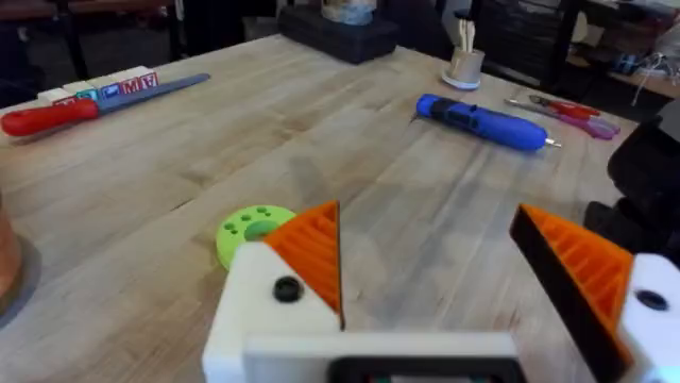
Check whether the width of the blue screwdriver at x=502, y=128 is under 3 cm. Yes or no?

No

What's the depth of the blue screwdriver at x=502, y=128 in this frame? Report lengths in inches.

About 23.6 in.

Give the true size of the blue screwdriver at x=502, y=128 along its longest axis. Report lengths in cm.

I make the blue screwdriver at x=502, y=128 about 24.4 cm.

